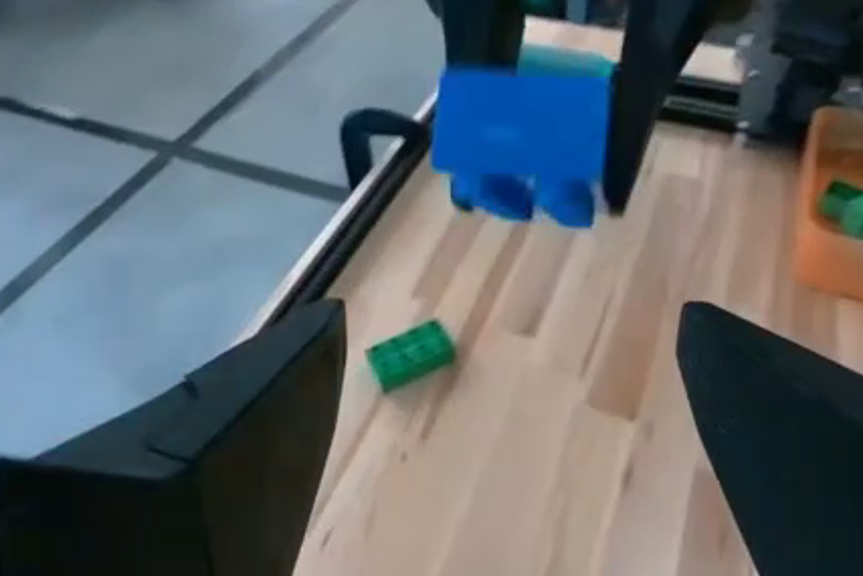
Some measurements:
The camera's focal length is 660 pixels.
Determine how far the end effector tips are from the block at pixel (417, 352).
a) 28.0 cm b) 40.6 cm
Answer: b)
